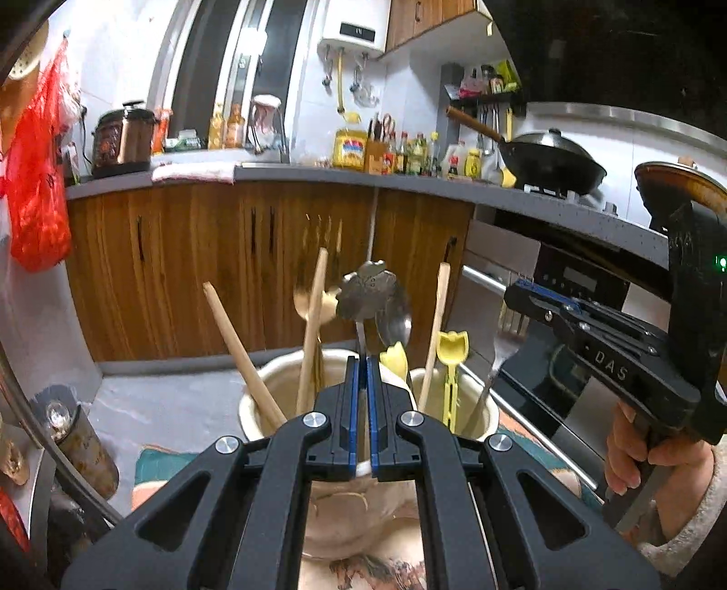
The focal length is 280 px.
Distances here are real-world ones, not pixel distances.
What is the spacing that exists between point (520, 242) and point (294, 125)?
1303 millimetres

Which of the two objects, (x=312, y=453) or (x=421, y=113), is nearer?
(x=312, y=453)

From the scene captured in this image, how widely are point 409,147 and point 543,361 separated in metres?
1.12

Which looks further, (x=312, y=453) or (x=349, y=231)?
(x=349, y=231)

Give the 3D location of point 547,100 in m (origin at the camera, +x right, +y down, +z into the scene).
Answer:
(0.726, -0.768, 0.692)

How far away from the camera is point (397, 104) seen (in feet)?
3.92

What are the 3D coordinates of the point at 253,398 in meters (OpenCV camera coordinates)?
(-0.051, 0.047, 0.120)

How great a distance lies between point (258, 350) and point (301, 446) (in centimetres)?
107.4

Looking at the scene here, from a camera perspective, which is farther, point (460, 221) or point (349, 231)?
point (349, 231)

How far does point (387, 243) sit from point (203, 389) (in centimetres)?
88.7

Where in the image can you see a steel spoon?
(395, 318)

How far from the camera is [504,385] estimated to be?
0.54m

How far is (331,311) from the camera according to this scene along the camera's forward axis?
15.0cm

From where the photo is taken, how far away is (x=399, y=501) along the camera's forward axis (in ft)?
0.44

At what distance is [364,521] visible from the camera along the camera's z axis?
11.2 centimetres

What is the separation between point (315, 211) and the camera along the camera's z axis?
92.2 centimetres

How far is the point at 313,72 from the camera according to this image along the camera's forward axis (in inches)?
44.39

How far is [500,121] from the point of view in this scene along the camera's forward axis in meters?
0.93

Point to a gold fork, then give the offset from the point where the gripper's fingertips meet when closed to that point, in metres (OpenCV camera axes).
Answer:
(327, 308), offset (-0.017, -0.029, 0.019)
